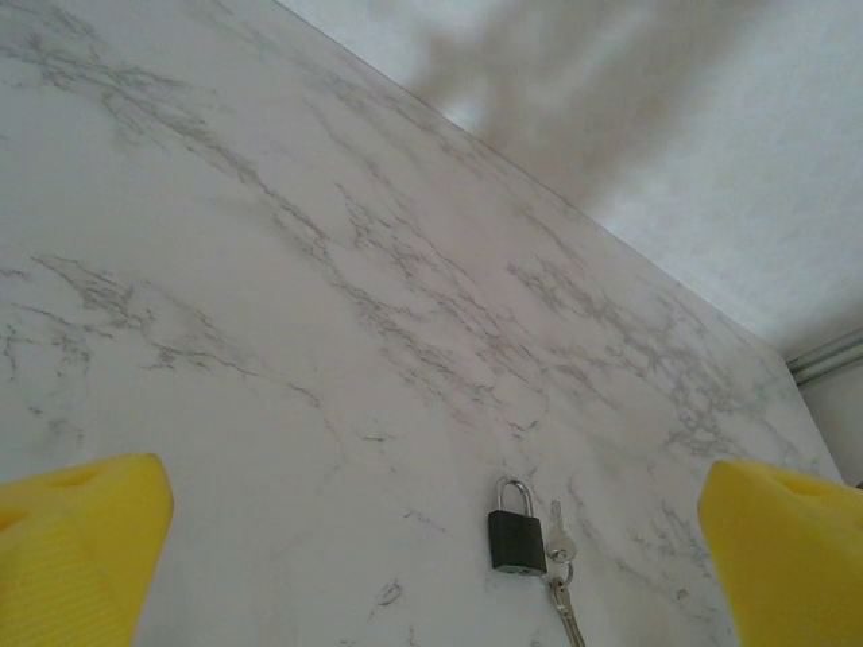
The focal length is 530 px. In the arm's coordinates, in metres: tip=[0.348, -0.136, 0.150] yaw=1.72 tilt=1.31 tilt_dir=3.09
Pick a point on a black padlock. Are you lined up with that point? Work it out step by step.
Black padlock: at (514, 535)
Going straight down, the gripper lands at: (194, 620)
Error right in the image ~ 0.143 m
Error up in the image ~ 0.057 m
Image right, in the arm's axes = (cos(yaw), sin(yaw)) = (cos(1.72), sin(1.72)) = (-0.149, 0.989)
Image up, in the arm's axes = (-sin(yaw), cos(yaw)) = (-0.989, -0.149)
Move = error right * image right + error up * image up = 0.143 * (-0.149, 0.989) + 0.057 * (-0.989, -0.149) = (-0.078, 0.133) m
New position = tip + move = (0.348, -0.136) + (-0.078, 0.133) = (0.270, -0.003) m
Length of the move = sqrt((-0.078)**2 + 0.133**2) = 0.154 m
Lined up (within 0.02 m)? 0.154 >= 0.02, so no
